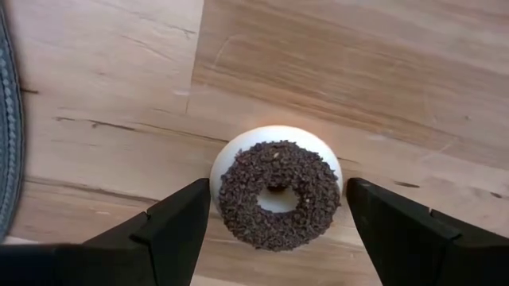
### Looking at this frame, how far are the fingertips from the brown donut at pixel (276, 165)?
About 25 millimetres.

